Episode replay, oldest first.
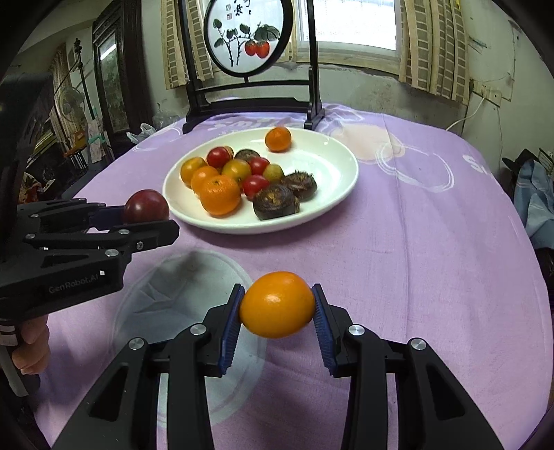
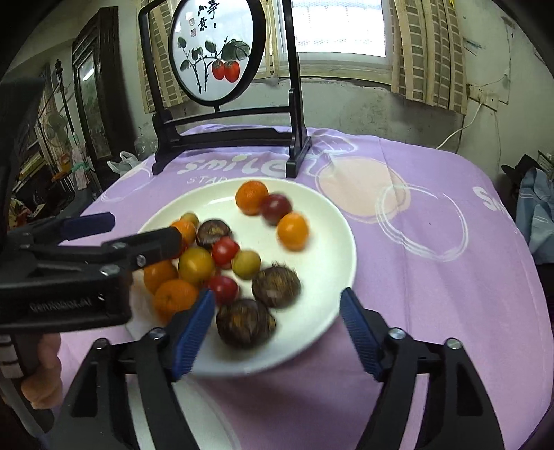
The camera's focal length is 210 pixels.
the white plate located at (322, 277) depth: 196 millimetres.
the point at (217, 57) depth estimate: 280 millimetres.
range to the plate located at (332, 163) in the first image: 286 millimetres.
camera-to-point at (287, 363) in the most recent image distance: 151 millimetres.
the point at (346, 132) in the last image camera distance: 893 millimetres.
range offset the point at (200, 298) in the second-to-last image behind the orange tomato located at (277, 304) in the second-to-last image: 81 millimetres.
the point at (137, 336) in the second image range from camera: 137 millimetres.
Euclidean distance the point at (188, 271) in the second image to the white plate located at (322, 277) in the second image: 125 millimetres.
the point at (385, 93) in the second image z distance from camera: 691 millimetres.
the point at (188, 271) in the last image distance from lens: 180 millimetres.
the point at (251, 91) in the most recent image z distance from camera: 874 millimetres.
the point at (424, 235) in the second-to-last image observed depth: 197 millimetres.
